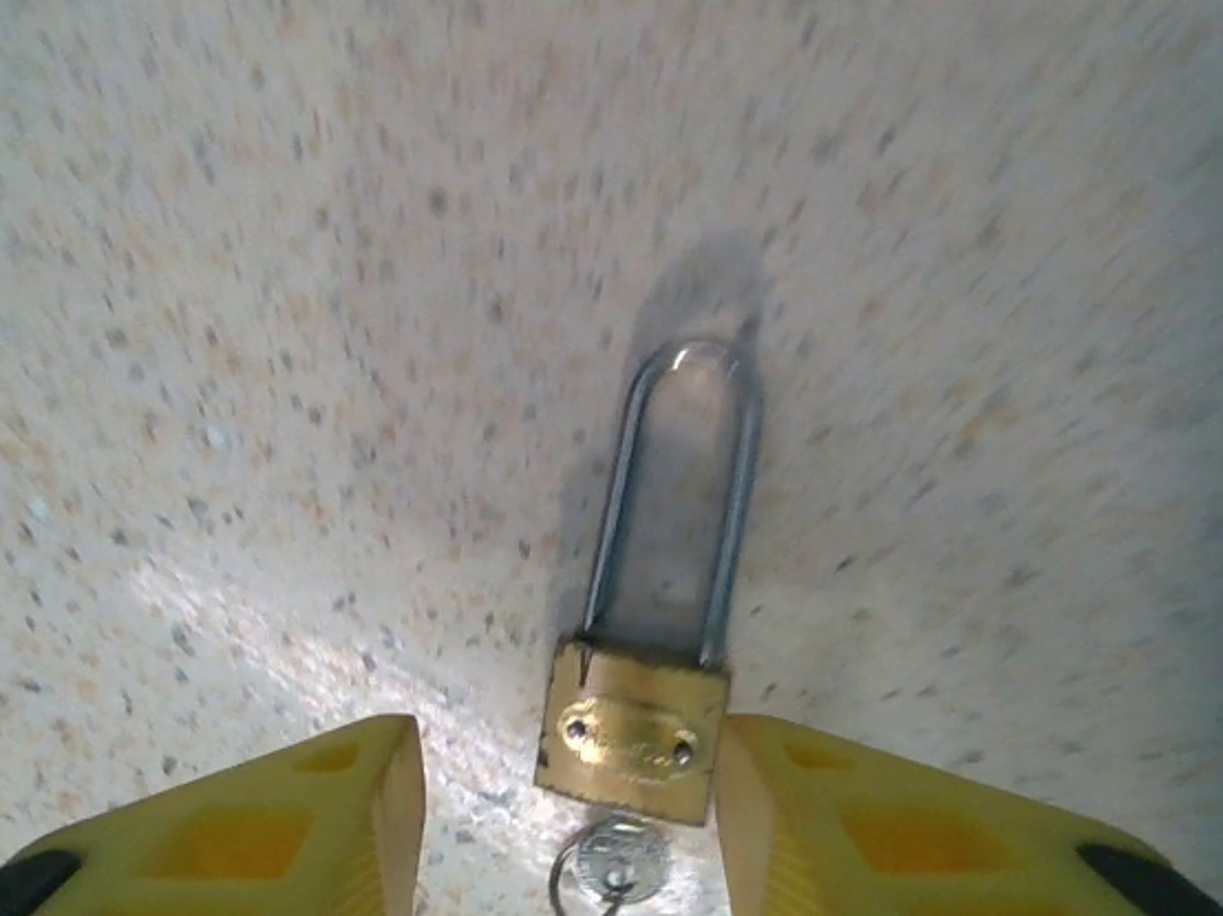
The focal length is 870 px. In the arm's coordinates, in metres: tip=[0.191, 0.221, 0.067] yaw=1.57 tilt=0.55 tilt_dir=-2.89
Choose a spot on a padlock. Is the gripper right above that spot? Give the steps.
Padlock: pixel (636, 729)
Spot straight below the gripper: (616, 670)
Offset right in the image ≈ 0.003 m
Offset up in the image ≈ -0.009 m
Image right, in the arm's axes = (cos(yaw), sin(yaw)) = (cos(1.57), sin(1.57)) = (0.001, 1.000)
Image up, in the arm's axes = (-sin(yaw), cos(yaw)) = (-1.000, 0.001)
Move = offset right × image right + offset up × image up = 0.003 × (0.001, 1.000) + (-0.009) × (-1.000, 0.001) = (0.009, 0.003) m
Goal = tip + move = (0.191, 0.221) + (0.009, 0.003) = (0.200, 0.224) m
Length of the move = √(0.009² + 0.003²) = 0.009 m
Lined up (within 0.02 m)? 0.009 < 0.02, so yes
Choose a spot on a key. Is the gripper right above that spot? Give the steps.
Key: pixel (610, 872)
Spot straight below the gripper: (616, 670)
Offset right in the image ≈ -0.002 m
Offset up in the image ≈ -0.037 m
Image right, in the arm's axes = (cos(yaw), sin(yaw)) = (cos(1.57), sin(1.57)) = (0.001, 1.000)
Image up, in the arm's axes = (-sin(yaw), cos(yaw)) = (-1.000, 0.001)
Move = offset right × image right + offset up × image up = -0.002 × (0.001, 1.000) + (-0.037) × (-1.000, 0.001) = (0.037, -0.002) m
Goal = tip + move = (0.191, 0.221) + (0.037, -0.002) = (0.228, 0.219) m
Length of the move = √(0.037² + (-0.002)²) = 0.037 m
Lined up (within 0.02 m)? 0.037 ≥ 0.02, so no
